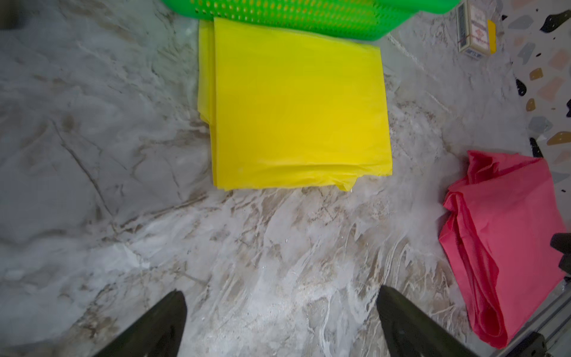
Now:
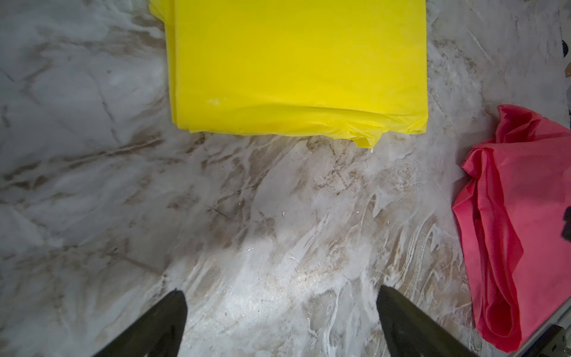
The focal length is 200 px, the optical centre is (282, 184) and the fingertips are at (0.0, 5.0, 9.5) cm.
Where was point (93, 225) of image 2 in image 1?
[166, 253]
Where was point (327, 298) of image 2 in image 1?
[321, 303]
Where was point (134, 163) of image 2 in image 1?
[190, 212]
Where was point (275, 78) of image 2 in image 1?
[278, 150]
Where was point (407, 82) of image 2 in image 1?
[373, 141]
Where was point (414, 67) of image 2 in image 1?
[378, 129]
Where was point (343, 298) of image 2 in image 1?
[334, 303]
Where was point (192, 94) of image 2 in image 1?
[227, 166]
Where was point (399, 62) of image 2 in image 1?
[366, 127]
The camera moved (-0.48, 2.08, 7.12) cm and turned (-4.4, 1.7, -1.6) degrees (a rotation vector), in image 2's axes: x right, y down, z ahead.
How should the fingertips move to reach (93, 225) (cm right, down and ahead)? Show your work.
Match in image 1: (166, 253)
Lens distortion: small
With the camera's turn undone = (166, 253) rotated by (4.4, -1.7, 1.6) degrees = (159, 234)
Disparity in x = 159 - 93 = 66 px
Pixels from centre = 159 - 282 = -123 px
Depth = (focal length * move right - pixels from centre * move ahead) / disparity = (200 * (-0.48) - (-123) * 7.12) / 66 = (-96 - (-875.76)) / 66 = 779.76 / 66 = 11.8 cm
Right of the camera = (x - centre x) * depth / focal length = (93 - 282) * 11.8 / 200 = -11.2 cm
Down from the camera = (y - centre y) * depth / focal length = (225 - 184) * 11.8 / 200 = 2.4 cm
From the fingertips = (right, down, depth) - fingertips = (-11.2, 2.4, 11.8) - (0.0, 5.0, 9.5) = (-11.2, -2.6, 2.3) cm
Between the fingers? no
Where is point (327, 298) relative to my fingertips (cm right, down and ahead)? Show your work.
Match in image 1: (321, 303)
Lens distortion: small
With the camera's turn undone = (321, 303) rotated by (4.4, -1.7, 1.6) degrees = (310, 283)
Disparity in x = 310 - 327 = -17 px
Pixels from centre = 310 - 282 = 28 px
Depth = (focal length * move right - pixels from centre * move ahead) / disparity = (200 * (-0.48) - 28 * 7.12) / (-17) = (-96 - 199.36) / (-17) = -295.36 / (-17) = 17.4 cm
Right of the camera ≈ 3.9 cm
Down from the camera ≈ 9.3 cm
From the fingertips = (right, down, depth) - fingertips = (3.9, 9.3, 17.4) - (0.0, 5.0, 9.5) = (3.9, 4.3, 7.9) cm
Between the fingers? no
